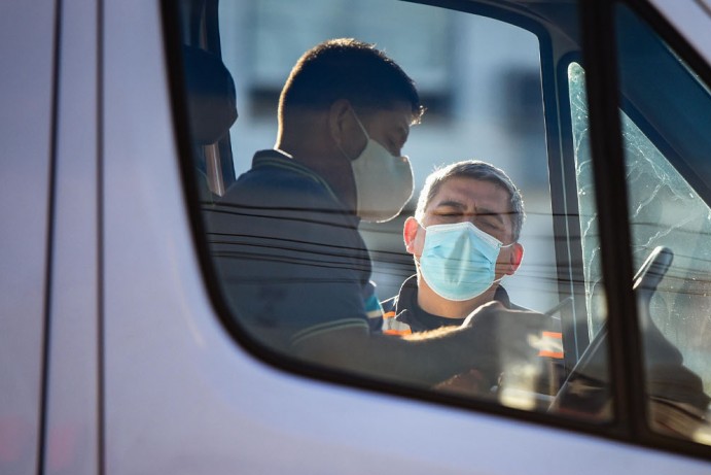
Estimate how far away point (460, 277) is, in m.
7.66
